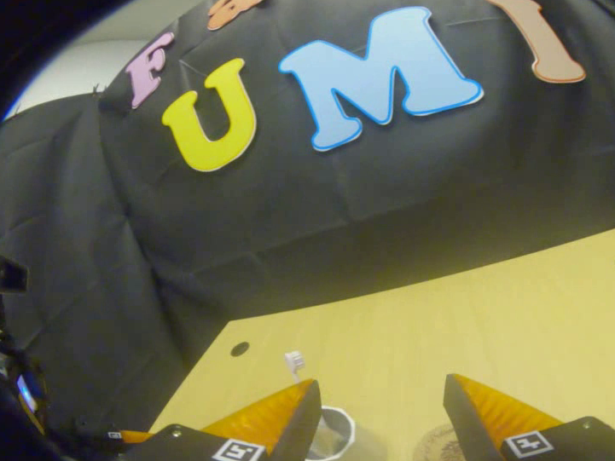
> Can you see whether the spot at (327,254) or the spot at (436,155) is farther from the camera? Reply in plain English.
When the spot at (327,254) and the spot at (436,155) are compared by camera distance, the farther is the spot at (327,254).
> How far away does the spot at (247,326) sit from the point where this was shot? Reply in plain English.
The camera is separated from the spot at (247,326) by 729 millimeters.
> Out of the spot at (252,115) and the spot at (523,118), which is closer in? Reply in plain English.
When the spot at (252,115) and the spot at (523,118) are compared by distance to the camera, the closer is the spot at (523,118).
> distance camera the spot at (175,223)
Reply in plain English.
Relative to the camera, the spot at (175,223) sits at a depth of 782 millimeters.
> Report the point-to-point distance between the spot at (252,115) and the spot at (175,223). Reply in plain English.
The distance of the spot at (252,115) from the spot at (175,223) is about 429 millimeters.
